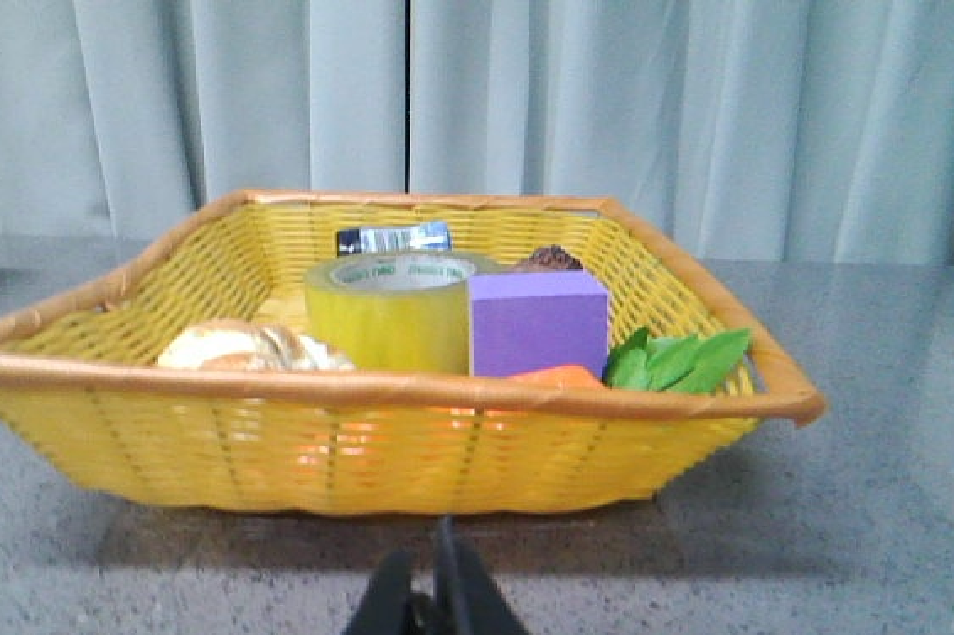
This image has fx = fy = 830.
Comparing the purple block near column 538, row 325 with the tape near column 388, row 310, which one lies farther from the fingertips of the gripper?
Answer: tape
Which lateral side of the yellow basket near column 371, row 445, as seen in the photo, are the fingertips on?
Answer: right
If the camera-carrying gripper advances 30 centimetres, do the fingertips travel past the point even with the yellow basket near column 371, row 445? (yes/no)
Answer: yes
